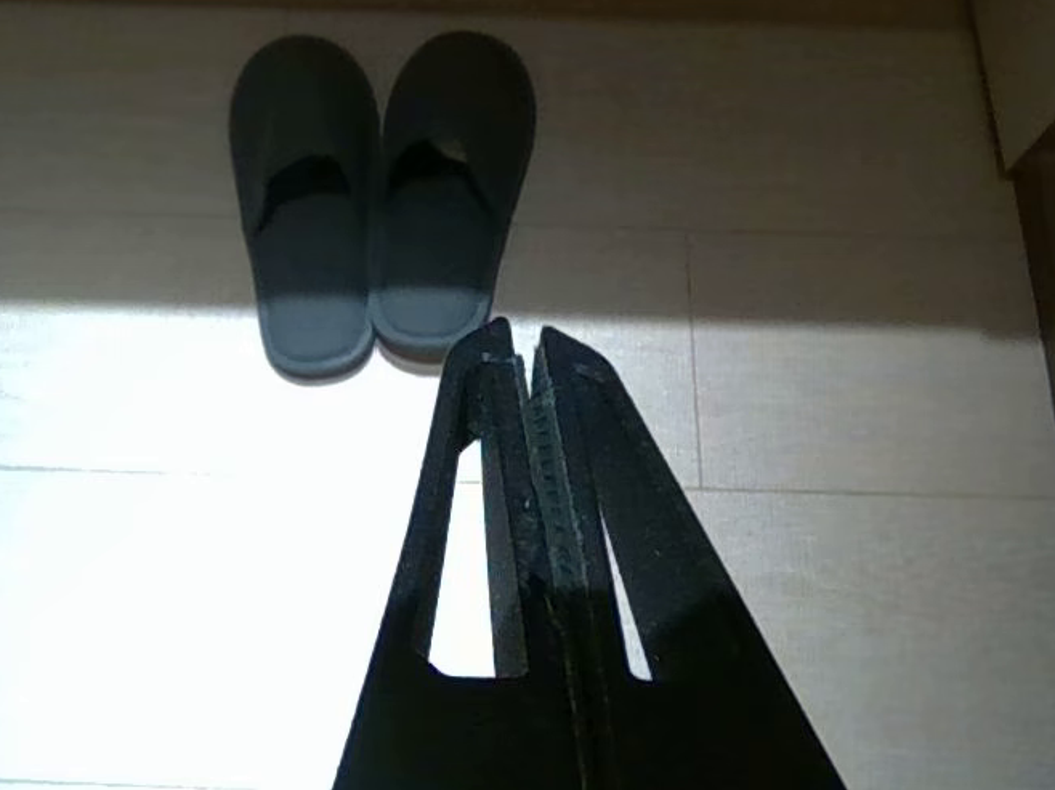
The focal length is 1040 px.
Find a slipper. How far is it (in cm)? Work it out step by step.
Location: (302, 114)
Edge pixels: (241, 207), (369, 207)
Size in pixels = 369 - 241 = 128 px
True size: about 9.1 cm
Distance = focal length * true size / size in pixels = 1040 * 9.1 / 128 = 73.9 cm
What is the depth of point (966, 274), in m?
0.76
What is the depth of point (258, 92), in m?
0.77
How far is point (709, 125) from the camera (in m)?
0.80
